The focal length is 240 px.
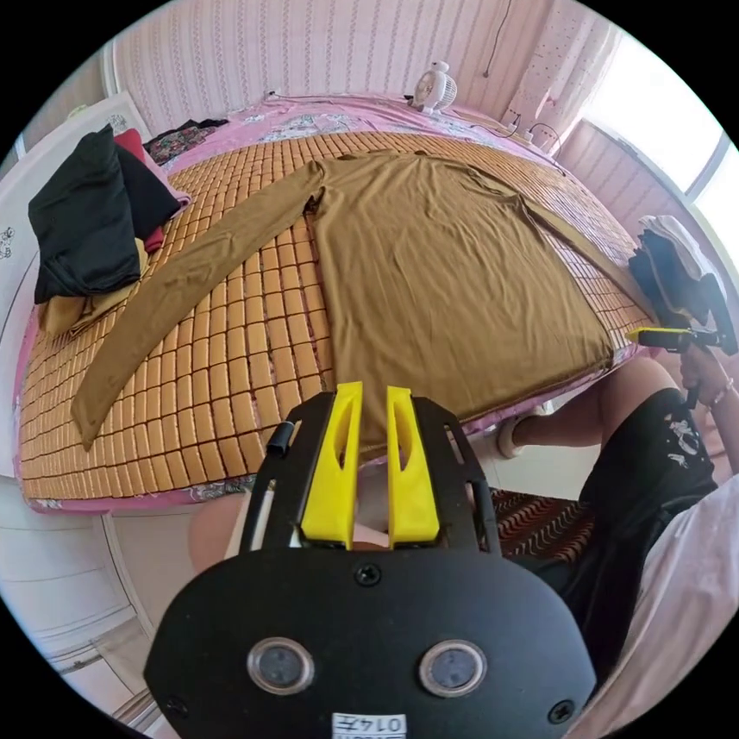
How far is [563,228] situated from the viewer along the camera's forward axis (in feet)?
1.502

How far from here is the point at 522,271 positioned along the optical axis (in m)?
0.359

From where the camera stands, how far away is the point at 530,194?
52.7cm

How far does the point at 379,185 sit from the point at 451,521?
549mm

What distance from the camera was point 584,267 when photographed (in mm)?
409

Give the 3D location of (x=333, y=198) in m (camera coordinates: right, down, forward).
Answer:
(-0.068, -0.312, 0.382)

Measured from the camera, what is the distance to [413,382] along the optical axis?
26.9 centimetres

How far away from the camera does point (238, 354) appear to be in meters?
0.263

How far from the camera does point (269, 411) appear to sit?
0.243m

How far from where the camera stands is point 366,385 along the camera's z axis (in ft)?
0.864

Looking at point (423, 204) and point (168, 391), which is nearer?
point (168, 391)

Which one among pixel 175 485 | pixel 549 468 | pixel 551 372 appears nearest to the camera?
pixel 175 485

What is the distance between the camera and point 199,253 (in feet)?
1.043

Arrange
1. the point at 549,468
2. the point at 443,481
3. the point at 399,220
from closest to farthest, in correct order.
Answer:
1. the point at 443,481
2. the point at 399,220
3. the point at 549,468

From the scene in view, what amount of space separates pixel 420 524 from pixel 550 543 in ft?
1.308

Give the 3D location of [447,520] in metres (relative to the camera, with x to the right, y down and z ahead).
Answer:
(0.022, 0.043, 0.059)

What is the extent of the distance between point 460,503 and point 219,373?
0.916 ft

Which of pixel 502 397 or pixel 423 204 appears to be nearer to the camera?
pixel 502 397

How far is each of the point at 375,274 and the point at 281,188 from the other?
1.010 ft

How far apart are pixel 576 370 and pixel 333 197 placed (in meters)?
0.513

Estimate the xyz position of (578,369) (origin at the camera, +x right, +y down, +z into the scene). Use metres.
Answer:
(0.334, -0.006, 0.303)

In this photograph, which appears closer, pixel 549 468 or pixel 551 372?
pixel 551 372

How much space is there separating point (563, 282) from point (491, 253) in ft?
0.553
